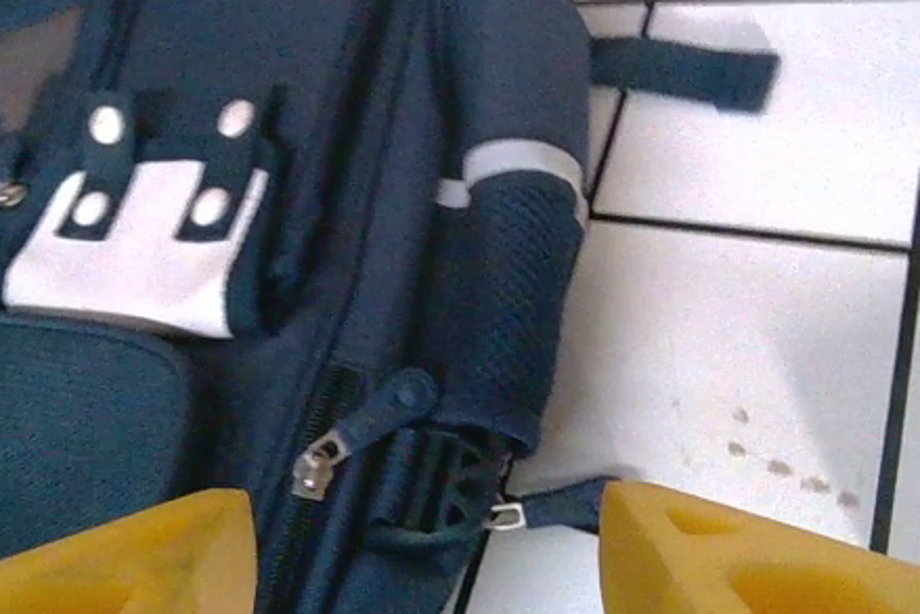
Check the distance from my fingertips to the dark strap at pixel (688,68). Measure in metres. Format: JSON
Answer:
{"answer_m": 0.245}
